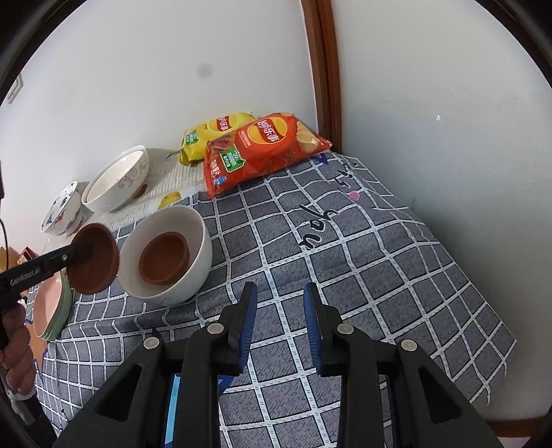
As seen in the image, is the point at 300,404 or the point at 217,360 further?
the point at 300,404

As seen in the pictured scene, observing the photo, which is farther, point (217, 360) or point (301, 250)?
point (301, 250)

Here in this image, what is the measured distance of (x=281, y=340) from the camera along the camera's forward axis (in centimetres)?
18.0

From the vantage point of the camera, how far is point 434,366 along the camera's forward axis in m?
0.049

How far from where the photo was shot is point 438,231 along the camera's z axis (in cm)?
30.2

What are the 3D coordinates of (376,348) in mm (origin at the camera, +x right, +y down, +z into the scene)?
(37, 44, 67)

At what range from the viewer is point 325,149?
0.319 m

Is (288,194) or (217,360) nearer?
(217,360)

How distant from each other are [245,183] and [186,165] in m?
0.153

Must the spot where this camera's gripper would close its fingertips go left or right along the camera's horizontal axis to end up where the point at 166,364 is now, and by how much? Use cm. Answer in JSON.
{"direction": "left", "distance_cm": 4.3}

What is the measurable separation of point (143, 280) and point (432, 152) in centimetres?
44.4

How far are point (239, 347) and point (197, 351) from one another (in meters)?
0.016

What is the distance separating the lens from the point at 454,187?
0.770 ft

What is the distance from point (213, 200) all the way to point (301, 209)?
13.9cm

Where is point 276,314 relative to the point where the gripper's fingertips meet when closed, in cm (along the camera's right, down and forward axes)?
(-0.5, 4.1, 6.8)

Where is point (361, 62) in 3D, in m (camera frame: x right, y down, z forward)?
(0.161, -0.345, 0.297)

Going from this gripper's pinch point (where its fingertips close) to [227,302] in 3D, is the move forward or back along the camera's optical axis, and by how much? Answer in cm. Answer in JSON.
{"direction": "forward", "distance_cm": 7.7}

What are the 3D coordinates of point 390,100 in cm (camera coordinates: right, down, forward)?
(19.8, -24.4, 29.0)

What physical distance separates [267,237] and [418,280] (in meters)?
0.179

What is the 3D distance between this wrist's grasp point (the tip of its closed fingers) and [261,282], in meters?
0.083

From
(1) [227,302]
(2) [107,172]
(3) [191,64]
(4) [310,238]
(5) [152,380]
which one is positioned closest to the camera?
(5) [152,380]

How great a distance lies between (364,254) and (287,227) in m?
0.095

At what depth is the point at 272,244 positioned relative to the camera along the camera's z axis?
23.8 cm

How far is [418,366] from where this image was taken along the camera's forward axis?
2.01 inches

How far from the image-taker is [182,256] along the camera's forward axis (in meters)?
0.217

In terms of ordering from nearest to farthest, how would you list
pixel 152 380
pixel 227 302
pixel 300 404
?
pixel 152 380, pixel 300 404, pixel 227 302

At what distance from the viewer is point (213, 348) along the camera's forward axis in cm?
6.7
